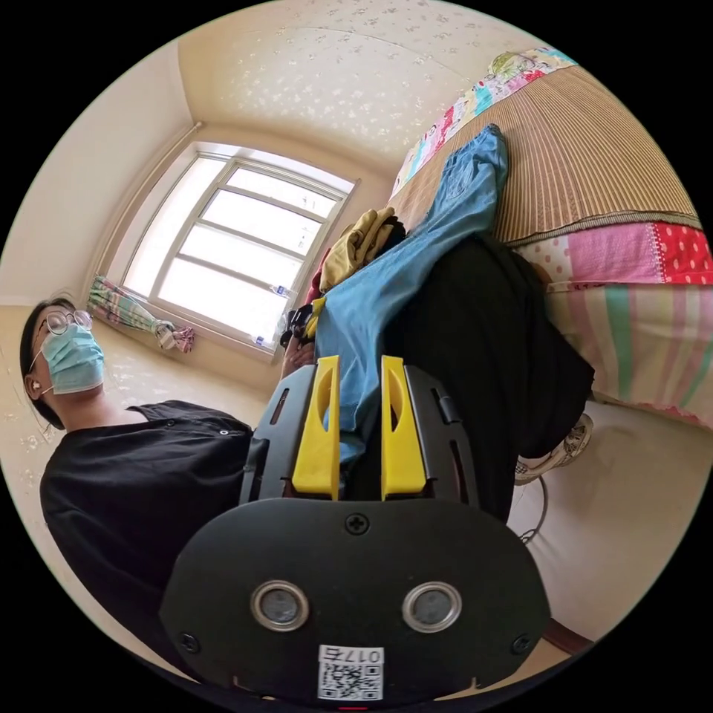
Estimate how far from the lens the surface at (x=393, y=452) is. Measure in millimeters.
Around 69mm.
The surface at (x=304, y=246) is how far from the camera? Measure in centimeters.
Around 167.6cm.
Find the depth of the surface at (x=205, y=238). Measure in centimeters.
Around 142.4cm.
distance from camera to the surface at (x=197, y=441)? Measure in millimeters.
Around 251mm.
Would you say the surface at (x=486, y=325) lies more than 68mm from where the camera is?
Yes.
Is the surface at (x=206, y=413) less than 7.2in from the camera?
No.
